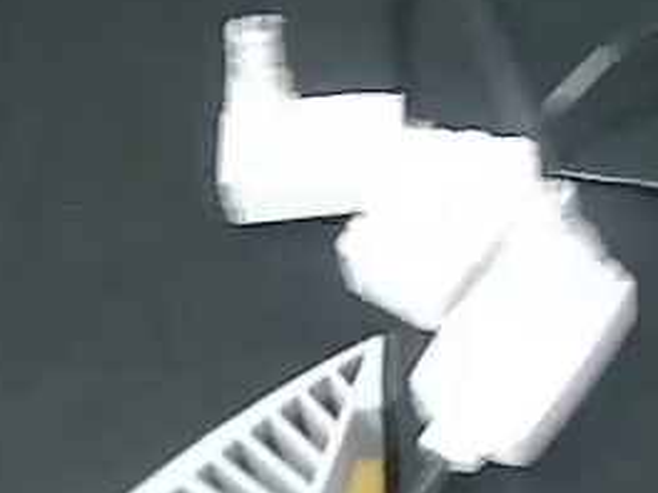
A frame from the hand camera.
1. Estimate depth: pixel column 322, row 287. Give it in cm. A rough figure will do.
29
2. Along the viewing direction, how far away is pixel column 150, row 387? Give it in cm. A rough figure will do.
29
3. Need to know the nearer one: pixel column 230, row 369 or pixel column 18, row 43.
pixel column 230, row 369
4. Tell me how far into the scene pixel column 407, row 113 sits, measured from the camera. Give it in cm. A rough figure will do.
31
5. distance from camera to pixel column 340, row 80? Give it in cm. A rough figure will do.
34
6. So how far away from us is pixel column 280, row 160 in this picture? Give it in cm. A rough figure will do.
29
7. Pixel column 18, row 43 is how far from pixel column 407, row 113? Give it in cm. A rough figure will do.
14
